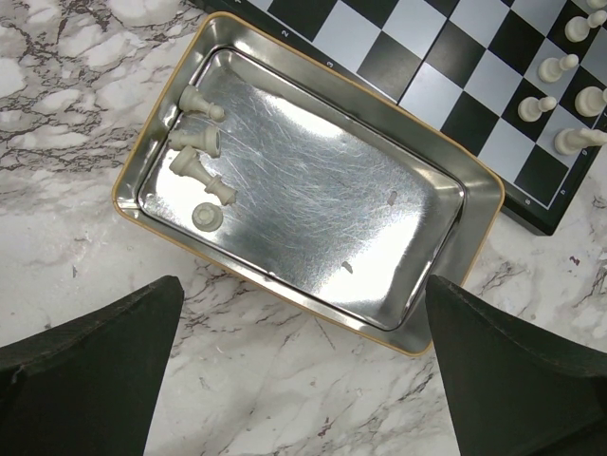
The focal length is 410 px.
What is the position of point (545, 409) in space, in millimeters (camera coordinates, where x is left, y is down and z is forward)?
(-43, 32, 69)

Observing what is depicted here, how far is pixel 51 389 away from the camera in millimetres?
78

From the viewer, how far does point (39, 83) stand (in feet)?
0.794

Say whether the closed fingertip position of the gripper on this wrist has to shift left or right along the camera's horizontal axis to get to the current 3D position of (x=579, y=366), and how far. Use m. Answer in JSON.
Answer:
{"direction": "right", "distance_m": 0.047}

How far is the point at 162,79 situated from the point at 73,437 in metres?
0.215

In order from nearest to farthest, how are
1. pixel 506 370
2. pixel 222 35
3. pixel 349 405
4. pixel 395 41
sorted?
pixel 506 370
pixel 222 35
pixel 395 41
pixel 349 405

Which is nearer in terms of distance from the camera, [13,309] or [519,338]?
[519,338]

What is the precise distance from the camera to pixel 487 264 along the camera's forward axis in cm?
28.6

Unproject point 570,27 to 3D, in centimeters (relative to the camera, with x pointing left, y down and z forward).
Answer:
(-17.8, -13.4, 26.4)

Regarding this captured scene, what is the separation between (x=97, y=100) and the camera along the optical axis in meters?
0.247

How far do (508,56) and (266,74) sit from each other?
158 mm

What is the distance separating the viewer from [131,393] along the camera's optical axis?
0.360ft

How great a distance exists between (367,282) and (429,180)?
80mm

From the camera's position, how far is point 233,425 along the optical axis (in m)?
0.267

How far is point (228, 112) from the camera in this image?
254 millimetres

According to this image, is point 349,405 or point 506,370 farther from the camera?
point 349,405

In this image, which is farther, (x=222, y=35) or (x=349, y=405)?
(x=349, y=405)

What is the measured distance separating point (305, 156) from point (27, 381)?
209 millimetres

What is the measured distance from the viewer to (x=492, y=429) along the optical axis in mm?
91

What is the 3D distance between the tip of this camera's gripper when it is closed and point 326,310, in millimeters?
116

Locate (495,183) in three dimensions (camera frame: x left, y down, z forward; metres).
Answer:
(-0.111, -0.025, 0.231)

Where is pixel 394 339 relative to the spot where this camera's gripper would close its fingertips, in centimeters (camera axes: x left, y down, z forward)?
(-5.5, 4.6, 9.4)

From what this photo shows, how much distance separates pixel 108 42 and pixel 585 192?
1.110ft

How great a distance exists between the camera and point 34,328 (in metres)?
0.248

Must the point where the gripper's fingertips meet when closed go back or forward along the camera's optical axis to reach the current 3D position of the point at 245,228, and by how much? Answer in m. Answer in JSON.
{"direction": "forward", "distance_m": 0.109}

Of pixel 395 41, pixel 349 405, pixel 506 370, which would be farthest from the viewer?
pixel 349 405

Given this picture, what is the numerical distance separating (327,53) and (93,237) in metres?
0.178
